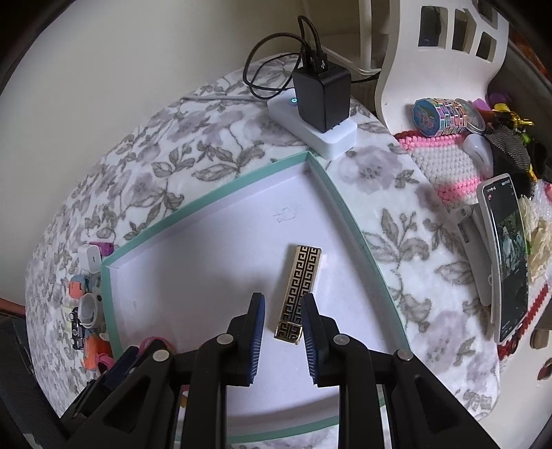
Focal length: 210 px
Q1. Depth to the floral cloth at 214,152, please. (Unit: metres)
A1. 0.252 m

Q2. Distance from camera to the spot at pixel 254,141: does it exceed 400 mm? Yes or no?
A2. no

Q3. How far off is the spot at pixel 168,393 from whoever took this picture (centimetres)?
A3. 5.3 cm

